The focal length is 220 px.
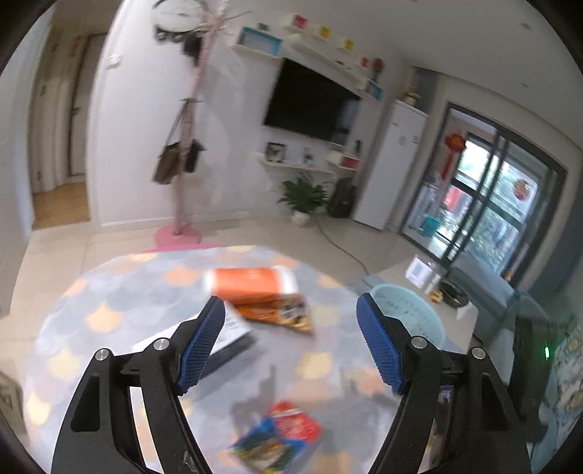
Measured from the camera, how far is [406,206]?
289.5 centimetres

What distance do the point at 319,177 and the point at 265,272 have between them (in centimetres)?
225.2

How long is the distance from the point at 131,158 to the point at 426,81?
3.522m

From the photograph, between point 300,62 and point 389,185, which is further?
point 389,185

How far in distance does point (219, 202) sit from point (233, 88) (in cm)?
96.3

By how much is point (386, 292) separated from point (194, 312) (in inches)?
21.24

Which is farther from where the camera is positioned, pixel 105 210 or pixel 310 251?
pixel 310 251

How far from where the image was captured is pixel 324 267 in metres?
1.818

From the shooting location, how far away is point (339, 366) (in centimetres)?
26.5

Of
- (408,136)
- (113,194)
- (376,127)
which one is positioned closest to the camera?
(113,194)

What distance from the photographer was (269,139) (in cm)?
178.5

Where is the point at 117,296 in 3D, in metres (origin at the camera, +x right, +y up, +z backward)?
(-0.244, -0.078, -0.238)

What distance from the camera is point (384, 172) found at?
2.490 metres

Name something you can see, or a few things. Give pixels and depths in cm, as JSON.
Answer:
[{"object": "black wall-mounted television", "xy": [309, 106], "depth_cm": 172.7}, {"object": "pink coat stand", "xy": [186, 146], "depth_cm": 119.4}, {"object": "white-and-dark carton", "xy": [225, 336], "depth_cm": 22.3}, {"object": "red-and-blue flat packet", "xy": [280, 434], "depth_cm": 15.5}, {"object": "orange snack packet", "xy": [280, 313], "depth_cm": 30.8}, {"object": "orange cylindrical canister", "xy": [251, 280], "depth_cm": 28.1}]

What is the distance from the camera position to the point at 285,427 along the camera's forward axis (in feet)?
0.528

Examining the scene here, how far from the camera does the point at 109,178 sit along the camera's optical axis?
44.65 inches

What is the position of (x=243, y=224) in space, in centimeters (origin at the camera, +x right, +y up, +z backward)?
(-43.5, 15.2, -199.9)

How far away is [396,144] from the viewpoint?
2.298 meters
